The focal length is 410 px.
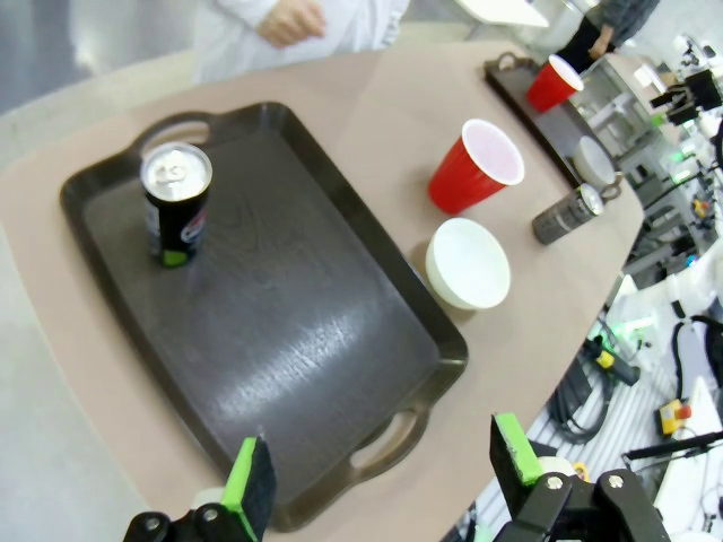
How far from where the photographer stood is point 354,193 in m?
0.45

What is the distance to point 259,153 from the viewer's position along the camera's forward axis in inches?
17.88

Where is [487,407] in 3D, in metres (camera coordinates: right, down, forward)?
(0.163, 0.154, 0.464)

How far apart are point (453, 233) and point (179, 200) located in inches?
12.40

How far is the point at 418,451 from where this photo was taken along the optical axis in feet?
1.34

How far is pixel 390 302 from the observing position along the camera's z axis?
1.491 ft

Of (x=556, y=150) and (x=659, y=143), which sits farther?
(x=659, y=143)

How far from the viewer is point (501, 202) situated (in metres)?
0.62

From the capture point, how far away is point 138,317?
0.33 m

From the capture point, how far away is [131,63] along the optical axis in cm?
142.9

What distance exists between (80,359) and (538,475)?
1.157ft

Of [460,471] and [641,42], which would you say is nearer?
[460,471]

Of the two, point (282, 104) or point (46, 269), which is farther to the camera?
point (282, 104)

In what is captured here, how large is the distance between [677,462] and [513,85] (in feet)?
3.33

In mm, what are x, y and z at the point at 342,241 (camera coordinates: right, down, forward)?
(-11, -44, 458)

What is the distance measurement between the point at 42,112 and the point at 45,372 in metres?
1.47

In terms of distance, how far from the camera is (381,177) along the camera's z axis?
53.7cm

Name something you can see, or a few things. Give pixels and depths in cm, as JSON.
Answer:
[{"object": "red cup", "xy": [473, 171], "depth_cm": 46.5}]
